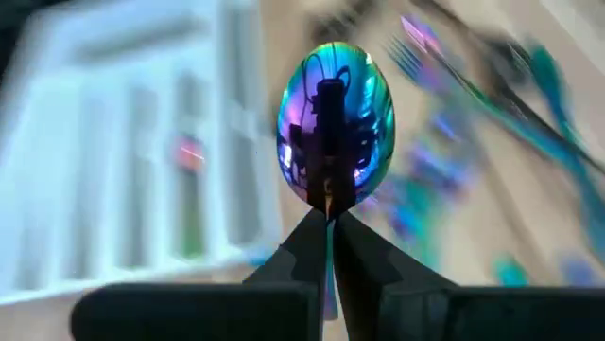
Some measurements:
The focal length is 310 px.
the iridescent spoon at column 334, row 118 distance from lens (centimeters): 9
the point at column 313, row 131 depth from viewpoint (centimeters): 9
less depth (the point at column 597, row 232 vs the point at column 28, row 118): point at column 597, row 232
